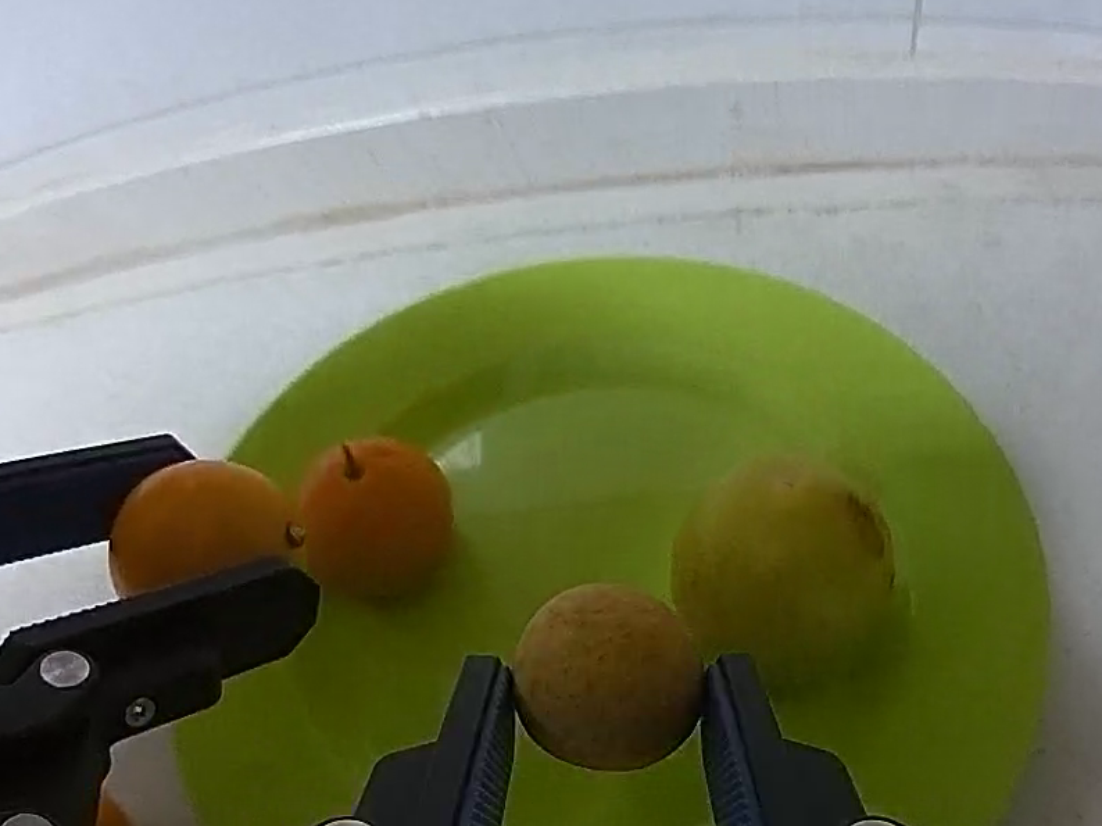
If the small green fruit at x=784, y=561 is ranked as more distant from the camera than the brown fruit at x=607, y=668, is that ranking wrong or correct?
Correct
If the image were flipped so that left becomes right, which side of the small green fruit at x=784, y=561 would the brown fruit at x=607, y=668 be on, left or right?
Right
To wedge a folded napkin into the gap between the small green fruit at x=784, y=561 and the brown fruit at x=607, y=668, which side of the brown fruit at x=607, y=668 should it go against, from the camera's view: left or right?
Right
At a constant speed, which of the brown fruit at x=607, y=668 or the small green fruit at x=784, y=561 would the camera reach sooner if heading straight for it?
The brown fruit
